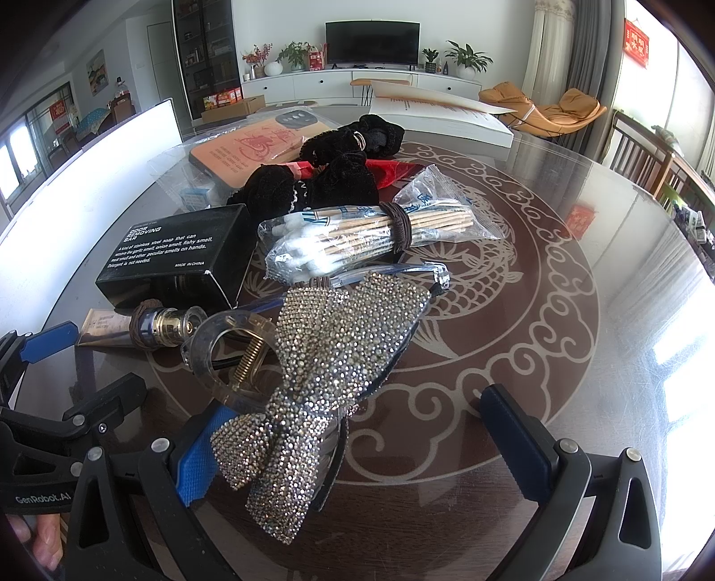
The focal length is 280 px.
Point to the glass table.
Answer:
(514, 313)

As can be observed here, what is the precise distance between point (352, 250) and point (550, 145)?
0.495 m

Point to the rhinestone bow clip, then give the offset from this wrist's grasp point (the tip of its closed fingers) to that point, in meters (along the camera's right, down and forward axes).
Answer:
(313, 380), offset (-0.014, -0.017, -0.060)

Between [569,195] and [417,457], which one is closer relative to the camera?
[417,457]

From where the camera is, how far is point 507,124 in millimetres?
1404

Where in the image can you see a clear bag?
(443, 215)

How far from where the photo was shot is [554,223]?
0.196 m

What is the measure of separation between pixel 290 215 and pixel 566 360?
0.563 feet

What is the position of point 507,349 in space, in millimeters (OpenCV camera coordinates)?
(75, 22, 127)

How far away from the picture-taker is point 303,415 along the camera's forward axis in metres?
0.065

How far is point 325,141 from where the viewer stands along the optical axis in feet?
0.666

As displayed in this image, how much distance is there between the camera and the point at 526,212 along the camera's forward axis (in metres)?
0.202

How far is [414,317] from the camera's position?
3.16 inches

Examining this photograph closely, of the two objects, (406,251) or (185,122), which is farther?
(185,122)

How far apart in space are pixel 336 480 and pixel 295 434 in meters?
0.047

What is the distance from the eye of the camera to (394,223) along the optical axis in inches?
5.66

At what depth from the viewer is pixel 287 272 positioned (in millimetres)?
125

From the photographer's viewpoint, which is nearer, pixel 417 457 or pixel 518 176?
pixel 417 457

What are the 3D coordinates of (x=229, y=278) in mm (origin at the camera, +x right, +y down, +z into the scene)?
(-69, -15, 131)

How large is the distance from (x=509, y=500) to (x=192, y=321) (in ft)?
0.548
